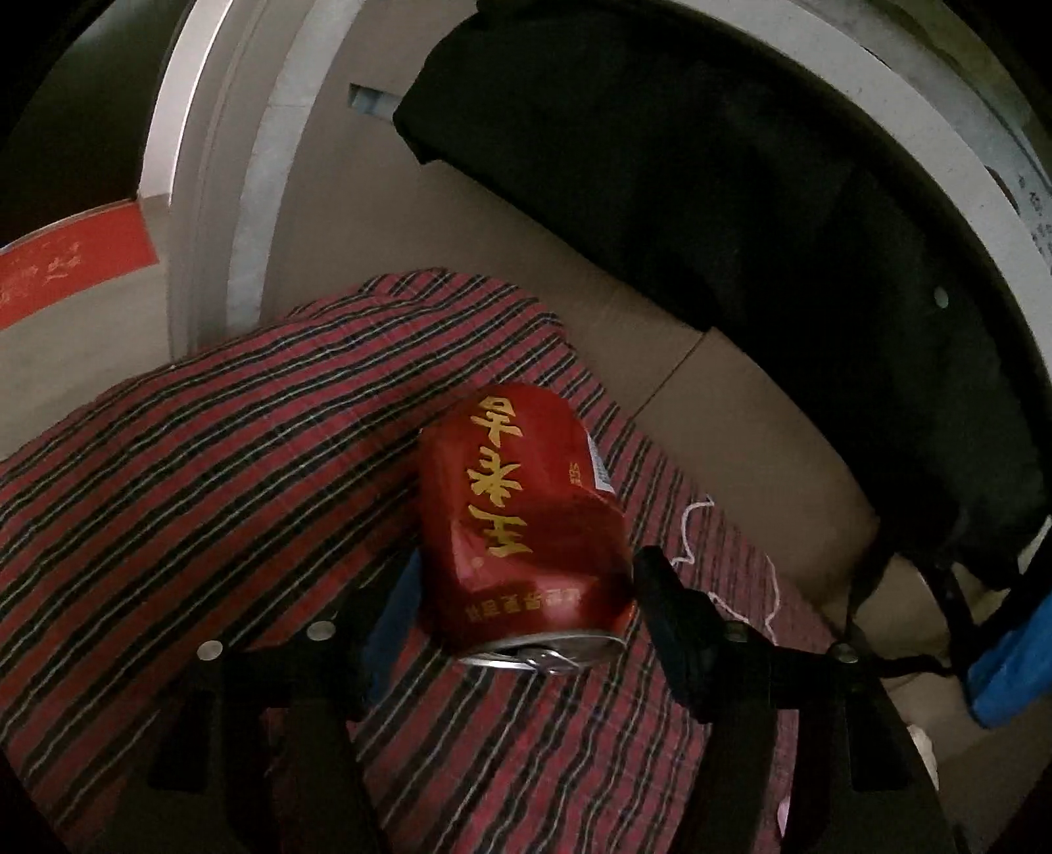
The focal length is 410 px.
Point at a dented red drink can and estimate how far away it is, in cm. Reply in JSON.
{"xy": [526, 525], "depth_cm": 11.6}
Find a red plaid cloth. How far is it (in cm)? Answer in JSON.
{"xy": [196, 493], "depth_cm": 10.7}
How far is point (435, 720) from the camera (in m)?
0.10
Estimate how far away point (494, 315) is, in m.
0.24
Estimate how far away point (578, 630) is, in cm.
10.1
